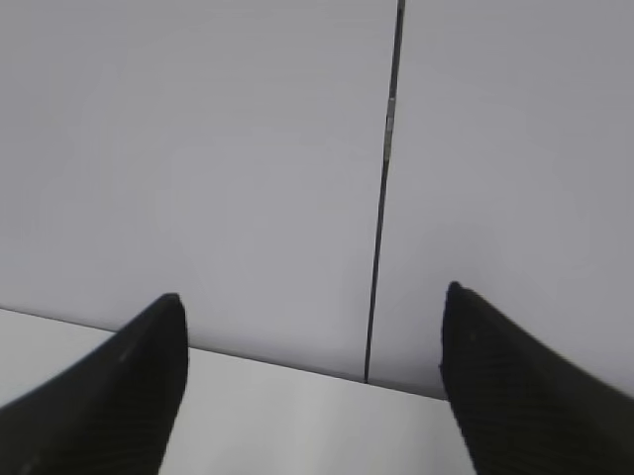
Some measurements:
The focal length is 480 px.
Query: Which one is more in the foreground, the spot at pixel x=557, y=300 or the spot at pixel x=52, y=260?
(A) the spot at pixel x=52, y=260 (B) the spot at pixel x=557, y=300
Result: B
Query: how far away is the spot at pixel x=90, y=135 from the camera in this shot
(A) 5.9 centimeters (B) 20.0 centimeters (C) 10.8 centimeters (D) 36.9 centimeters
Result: D
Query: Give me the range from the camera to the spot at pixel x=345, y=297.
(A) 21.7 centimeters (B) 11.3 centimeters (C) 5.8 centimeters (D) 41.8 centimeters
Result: D
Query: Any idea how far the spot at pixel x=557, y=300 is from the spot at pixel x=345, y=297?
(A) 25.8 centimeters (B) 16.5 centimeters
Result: B
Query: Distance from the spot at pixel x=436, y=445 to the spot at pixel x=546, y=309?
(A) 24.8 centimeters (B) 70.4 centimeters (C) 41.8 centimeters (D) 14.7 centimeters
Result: D
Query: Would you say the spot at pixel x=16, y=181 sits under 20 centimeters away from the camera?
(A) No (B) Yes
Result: A
